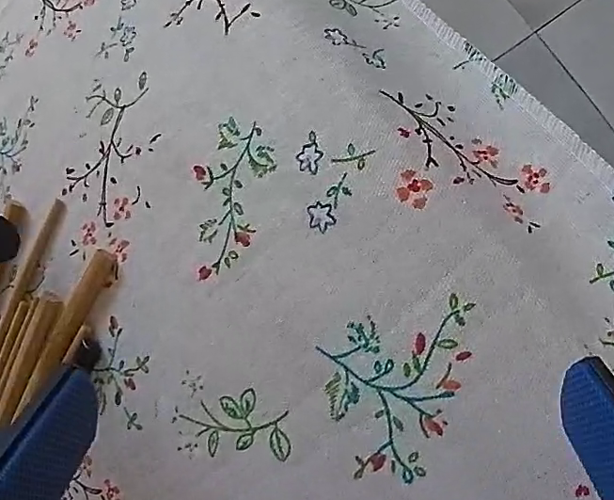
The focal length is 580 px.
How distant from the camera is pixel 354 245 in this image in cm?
16.5

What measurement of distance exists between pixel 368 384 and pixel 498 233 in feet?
0.18

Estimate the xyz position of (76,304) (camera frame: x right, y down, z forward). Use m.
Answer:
(-0.090, 0.022, 0.214)

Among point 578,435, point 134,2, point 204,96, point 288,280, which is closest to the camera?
point 578,435

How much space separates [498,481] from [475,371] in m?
0.03

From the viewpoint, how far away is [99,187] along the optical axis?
22.0cm

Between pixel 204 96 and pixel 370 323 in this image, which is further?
pixel 204 96

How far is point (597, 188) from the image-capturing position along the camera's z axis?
0.518 feet

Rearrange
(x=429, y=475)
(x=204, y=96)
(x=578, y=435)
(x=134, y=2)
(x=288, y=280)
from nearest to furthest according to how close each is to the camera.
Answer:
(x=578, y=435), (x=429, y=475), (x=288, y=280), (x=204, y=96), (x=134, y=2)

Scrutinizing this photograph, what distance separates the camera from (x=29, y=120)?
0.827ft

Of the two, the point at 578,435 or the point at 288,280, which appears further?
the point at 288,280

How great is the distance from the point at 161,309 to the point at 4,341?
3.78 inches

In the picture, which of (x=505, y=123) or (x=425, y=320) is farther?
(x=505, y=123)

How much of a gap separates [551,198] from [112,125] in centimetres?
16.7

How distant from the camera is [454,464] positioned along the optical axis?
0.14 m

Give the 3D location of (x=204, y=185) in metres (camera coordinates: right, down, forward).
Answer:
(-0.035, -0.022, 0.194)

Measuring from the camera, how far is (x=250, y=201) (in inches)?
7.26

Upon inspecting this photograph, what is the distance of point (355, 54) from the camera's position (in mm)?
184

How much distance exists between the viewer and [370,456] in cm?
15.6

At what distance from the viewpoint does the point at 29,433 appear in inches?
3.50

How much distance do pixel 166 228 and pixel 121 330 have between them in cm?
4.2

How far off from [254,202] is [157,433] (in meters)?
0.09

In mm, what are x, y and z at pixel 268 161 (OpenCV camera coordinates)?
(-12, -28, 183)
